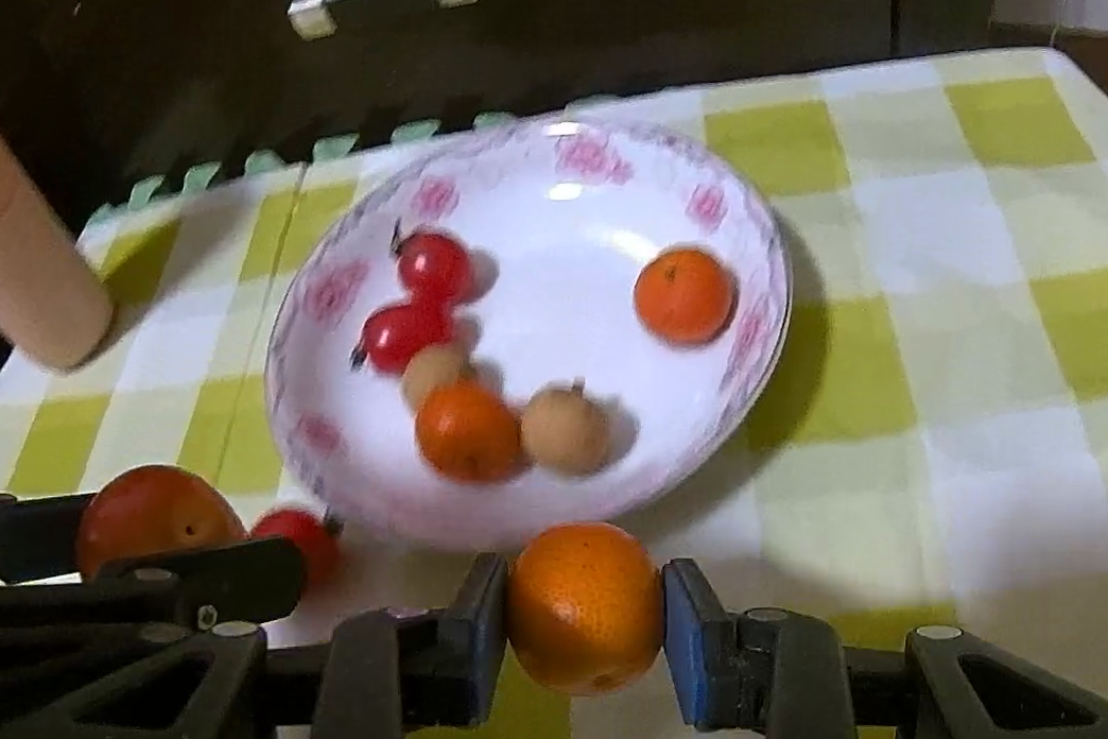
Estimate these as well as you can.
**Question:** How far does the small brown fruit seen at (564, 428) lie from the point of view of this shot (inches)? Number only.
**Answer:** 9.1

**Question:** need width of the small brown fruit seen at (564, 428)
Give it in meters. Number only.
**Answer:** 0.026

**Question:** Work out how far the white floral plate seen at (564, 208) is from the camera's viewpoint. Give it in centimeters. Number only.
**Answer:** 31.0

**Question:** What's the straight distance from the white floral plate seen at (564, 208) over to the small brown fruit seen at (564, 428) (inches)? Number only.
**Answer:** 4.5

